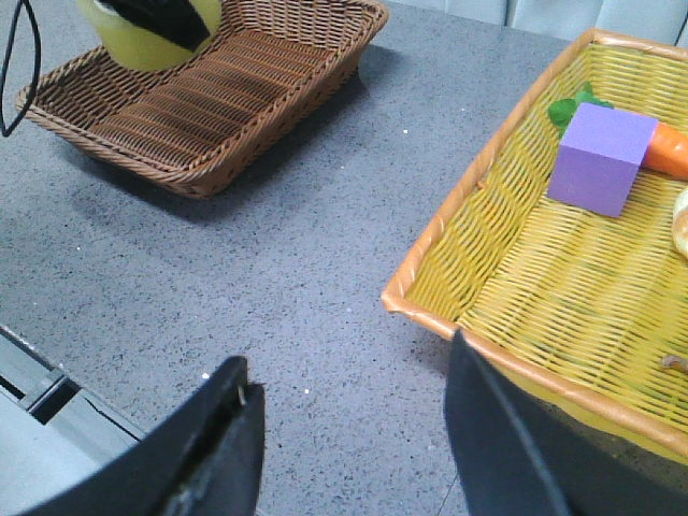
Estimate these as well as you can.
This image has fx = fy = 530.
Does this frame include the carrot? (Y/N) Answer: Y.
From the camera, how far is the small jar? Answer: I don't see a small jar.
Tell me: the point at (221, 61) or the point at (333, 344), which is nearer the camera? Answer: The point at (333, 344).
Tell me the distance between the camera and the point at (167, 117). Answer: 565 mm or so.
